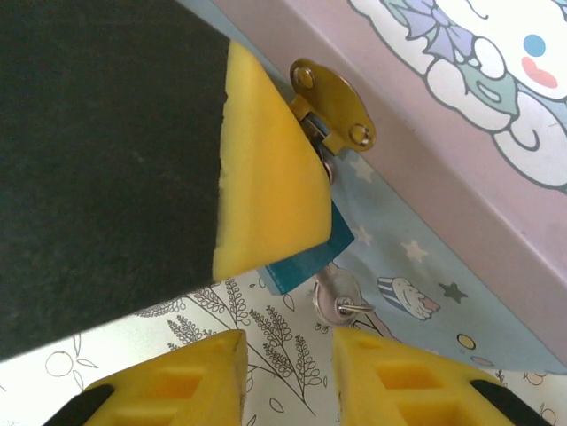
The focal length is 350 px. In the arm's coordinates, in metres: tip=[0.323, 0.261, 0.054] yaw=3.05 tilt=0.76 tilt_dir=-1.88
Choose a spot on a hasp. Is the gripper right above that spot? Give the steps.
Hasp: pixel (332, 102)
Going straight down, the gripper lands at: (268, 338)
Gap right in the image ~ -0.001 m
Gap up in the image ~ 0.045 m
Image right, in the arm's axes = (cos(yaw), sin(yaw)) = (cos(3.05), sin(3.05)) = (-0.996, 0.091)
Image up, in the arm's axes = (-sin(yaw), cos(yaw)) = (-0.091, -0.996)
Move = gap right * image right + gap up * image up = -0.001 * (-0.996, 0.091) + 0.045 * (-0.091, -0.996) = (-0.003, -0.045) m
Target = tip + move = (0.323, 0.261) + (-0.003, -0.045) = (0.320, 0.216) m
Distance to move = sqrt((-0.003)**2 + (-0.045)**2) = 0.045 m
Lined up (within 0.02 m)? 0.045 >= 0.02, so no
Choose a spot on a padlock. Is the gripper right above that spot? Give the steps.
Padlock: pixel (304, 263)
Going straight down, the gripper lands at: (268, 338)
Gap right in the image ~ -0.003 m
Gap up in the image ~ 0.018 m
Image right, in the arm's axes = (cos(yaw), sin(yaw)) = (cos(3.05), sin(3.05)) = (-0.996, 0.091)
Image up, in the arm's axes = (-sin(yaw), cos(yaw)) = (-0.091, -0.996)
Move = gap right * image right + gap up * image up = -0.003 * (-0.996, 0.091) + 0.018 * (-0.091, -0.996) = (0.001, -0.018) m
Target = tip + move = (0.323, 0.261) + (0.001, -0.018) = (0.324, 0.243) m
Distance to move = sqrt(0.001**2 + (-0.018)**2) = 0.018 m
Lined up (within 0.02 m)? 0.018 < 0.02, so yes
